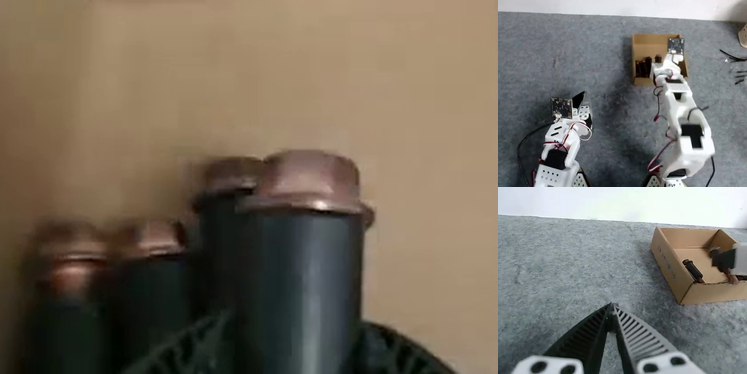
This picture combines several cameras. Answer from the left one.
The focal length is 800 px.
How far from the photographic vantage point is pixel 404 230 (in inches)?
7.35

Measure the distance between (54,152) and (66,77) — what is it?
0.85 inches

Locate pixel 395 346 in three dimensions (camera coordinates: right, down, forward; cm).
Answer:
(2.2, 2.4, 12.0)

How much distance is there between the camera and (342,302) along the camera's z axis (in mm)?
119

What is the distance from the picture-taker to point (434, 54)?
0.207 metres

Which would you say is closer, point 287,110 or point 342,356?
point 342,356

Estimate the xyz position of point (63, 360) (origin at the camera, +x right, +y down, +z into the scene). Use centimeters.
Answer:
(-3.7, 3.5, 16.8)

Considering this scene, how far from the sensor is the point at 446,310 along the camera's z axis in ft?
0.579

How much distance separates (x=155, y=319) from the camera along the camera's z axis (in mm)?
168

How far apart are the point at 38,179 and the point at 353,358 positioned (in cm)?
10.0

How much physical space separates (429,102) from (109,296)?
9.1cm

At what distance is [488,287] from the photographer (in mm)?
177

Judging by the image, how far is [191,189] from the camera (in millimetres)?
201

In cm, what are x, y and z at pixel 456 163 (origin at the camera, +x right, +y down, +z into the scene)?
(5.1, -0.6, 19.2)

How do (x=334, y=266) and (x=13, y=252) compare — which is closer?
(x=334, y=266)

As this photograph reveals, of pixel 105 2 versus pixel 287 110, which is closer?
pixel 287 110

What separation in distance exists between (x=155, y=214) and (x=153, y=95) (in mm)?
35

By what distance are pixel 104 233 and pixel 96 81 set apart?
4.5 cm

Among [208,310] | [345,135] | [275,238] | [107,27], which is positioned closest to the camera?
[275,238]

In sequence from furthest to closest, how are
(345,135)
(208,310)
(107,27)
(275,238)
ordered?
(107,27)
(345,135)
(208,310)
(275,238)

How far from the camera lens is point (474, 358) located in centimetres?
17.0

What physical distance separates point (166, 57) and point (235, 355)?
0.119m

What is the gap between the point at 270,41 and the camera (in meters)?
0.218
